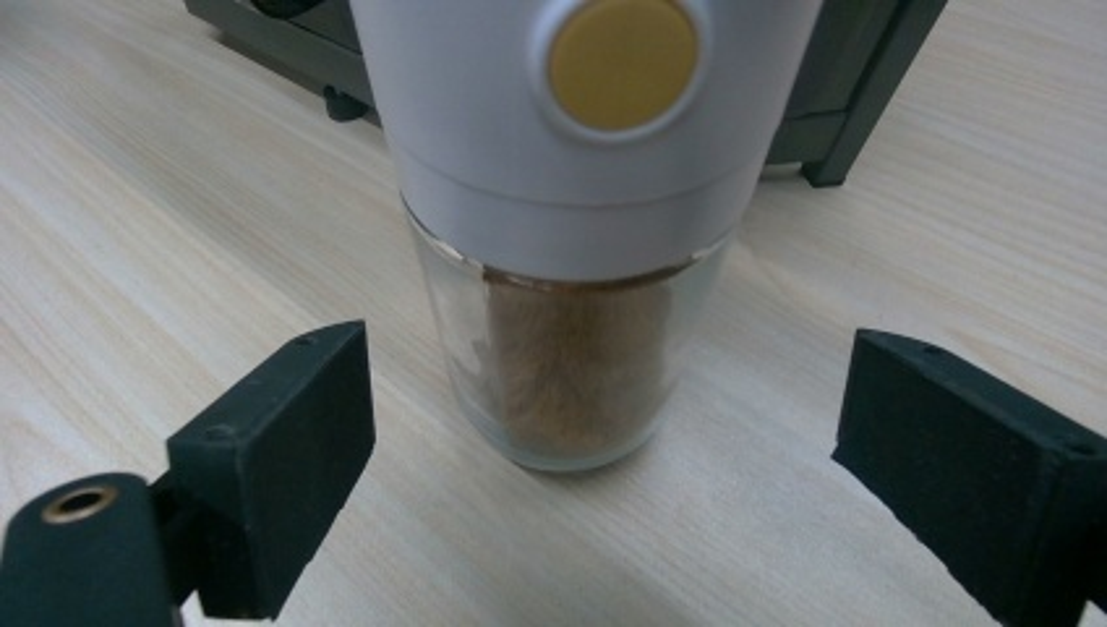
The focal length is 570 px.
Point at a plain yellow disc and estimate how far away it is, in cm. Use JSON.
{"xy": [622, 61], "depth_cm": 3.8}
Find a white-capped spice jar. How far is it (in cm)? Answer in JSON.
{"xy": [575, 262], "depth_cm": 5.2}
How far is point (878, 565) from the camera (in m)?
0.084
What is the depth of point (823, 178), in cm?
13.3
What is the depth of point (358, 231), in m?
0.127
